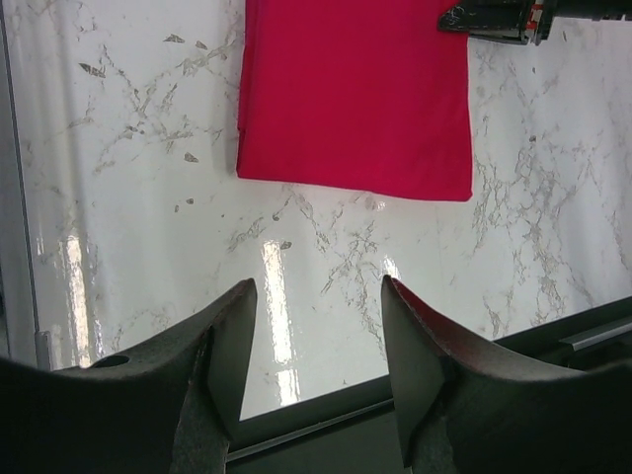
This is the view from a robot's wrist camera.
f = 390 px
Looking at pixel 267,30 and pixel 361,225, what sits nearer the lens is pixel 267,30.
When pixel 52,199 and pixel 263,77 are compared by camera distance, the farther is pixel 263,77.
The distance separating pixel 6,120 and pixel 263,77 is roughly 177 mm.
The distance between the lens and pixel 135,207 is 284 mm.
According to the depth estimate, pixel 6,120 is 251 mm from the camera.
